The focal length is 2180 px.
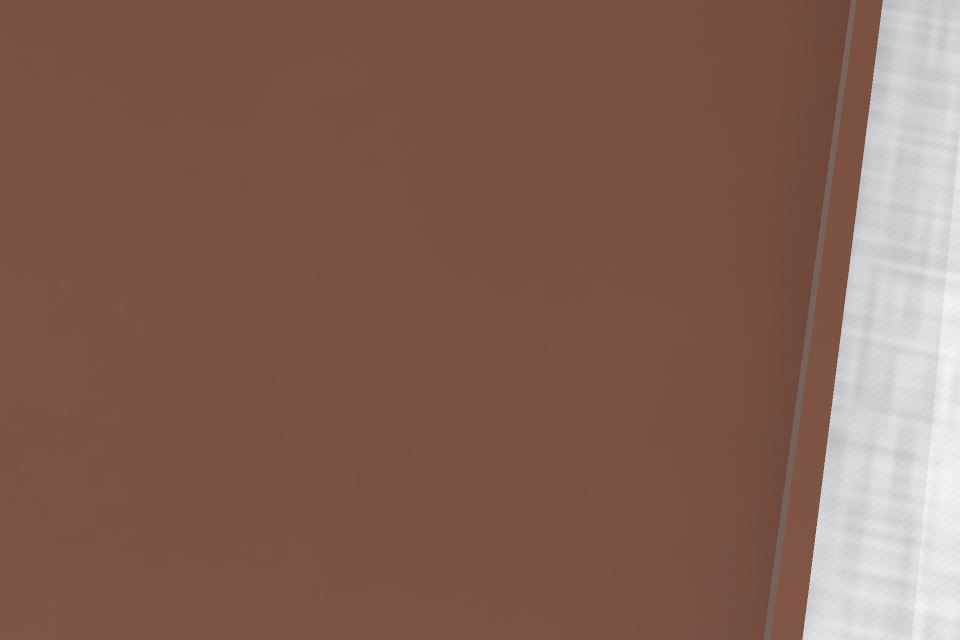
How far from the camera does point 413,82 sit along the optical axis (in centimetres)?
55.6

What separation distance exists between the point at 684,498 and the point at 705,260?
0.07 metres

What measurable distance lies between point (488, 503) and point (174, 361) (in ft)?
0.27

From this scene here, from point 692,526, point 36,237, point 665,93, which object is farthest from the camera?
point 665,93

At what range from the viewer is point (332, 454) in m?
0.49

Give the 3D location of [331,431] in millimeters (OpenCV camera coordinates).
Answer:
(-34, 25, 497)

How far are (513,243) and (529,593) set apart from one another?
0.310 ft

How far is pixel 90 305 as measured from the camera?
0.51 metres

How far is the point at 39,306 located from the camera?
0.51 m

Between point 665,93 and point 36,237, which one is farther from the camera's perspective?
point 665,93

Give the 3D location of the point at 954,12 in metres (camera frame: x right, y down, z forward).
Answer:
(0.127, -0.082, 0.584)

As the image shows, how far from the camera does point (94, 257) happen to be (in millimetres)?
521

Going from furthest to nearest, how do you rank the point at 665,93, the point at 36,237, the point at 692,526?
the point at 665,93, the point at 36,237, the point at 692,526

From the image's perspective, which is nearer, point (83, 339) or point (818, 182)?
point (83, 339)

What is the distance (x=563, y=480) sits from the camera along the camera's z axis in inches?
19.41

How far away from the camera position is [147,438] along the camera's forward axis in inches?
19.43

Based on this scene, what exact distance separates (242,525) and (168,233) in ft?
0.27

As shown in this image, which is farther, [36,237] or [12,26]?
[12,26]

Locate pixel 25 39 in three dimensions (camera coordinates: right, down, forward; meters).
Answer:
(-0.116, -0.072, 0.558)

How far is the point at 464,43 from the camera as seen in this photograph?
0.56 metres

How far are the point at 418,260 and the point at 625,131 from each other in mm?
67

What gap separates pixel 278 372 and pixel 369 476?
0.114 feet

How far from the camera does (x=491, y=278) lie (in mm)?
523
